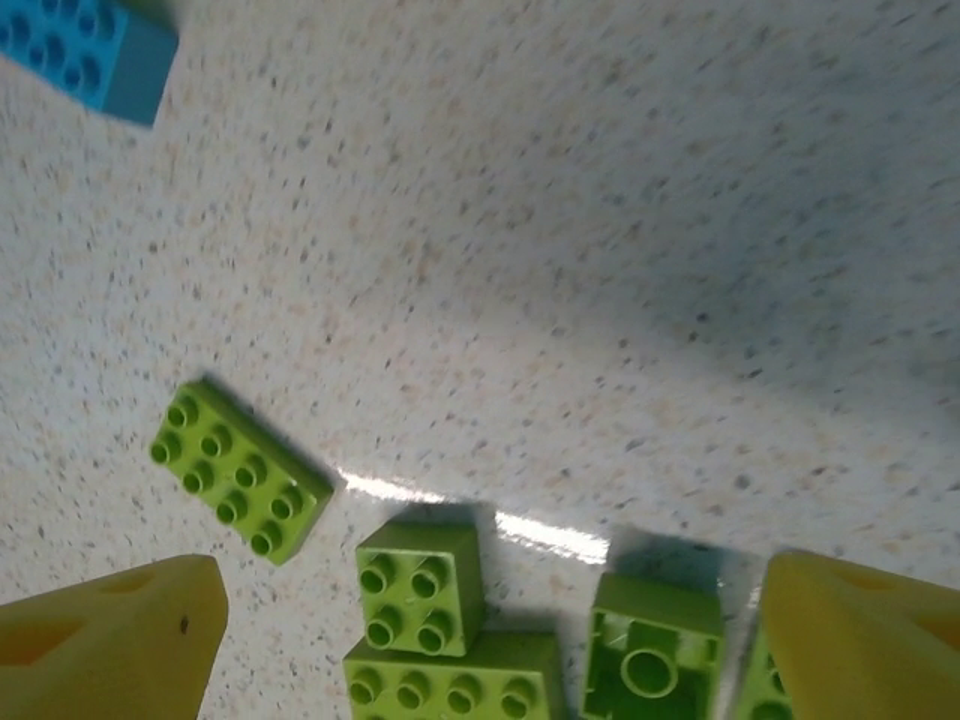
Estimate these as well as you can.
1. Seen from the wrist camera, is moving the lime brick seen at x=261, y=491 toward the blue brick seen at x=92, y=48 a move to the right or to the left? Return JSON.
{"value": "left"}
2. Quick question: up or down in the image to get the gripper closer to the blue brick seen at x=92, y=48? Return JSON.
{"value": "up"}
3. Vertically in the frame, which direction is the blue brick seen at x=92, y=48 from the lime brick seen at x=261, y=491: down or up? Return JSON.
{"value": "up"}
